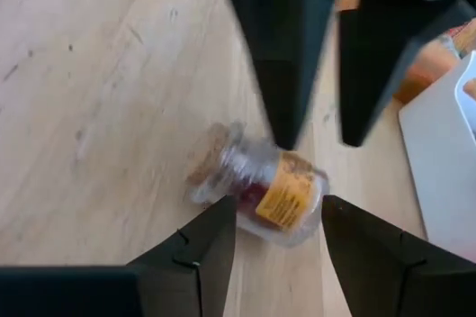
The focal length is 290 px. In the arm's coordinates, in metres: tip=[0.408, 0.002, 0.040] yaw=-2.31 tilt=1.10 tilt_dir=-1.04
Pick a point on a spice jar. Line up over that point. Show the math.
Spice jar: pixel (241, 167)
Spot straight below the gripper: (263, 216)
Offset right in the image ≈ -0.015 m
Offset up in the image ≈ 0.013 m
Image right, in the arm's axes = (cos(yaw), sin(yaw)) = (cos(-2.31), sin(-2.31)) = (-0.674, -0.739)
Image up, in the arm's axes = (-sin(yaw), cos(yaw)) = (0.739, -0.674)
Move = offset right × image right + offset up × image up = -0.015 × (-0.674, -0.739) + 0.013 × (0.739, -0.674) = (0.020, 0.002) m
New position = tip + move = (0.408, 0.002) + (0.020, 0.002) = (0.428, 0.004) m
Length of the move = √(0.020² + 0.002²) = 0.02010 m
Lined up before the move (within 0.02 m)? 0.02010 ≥ 0.02, so no
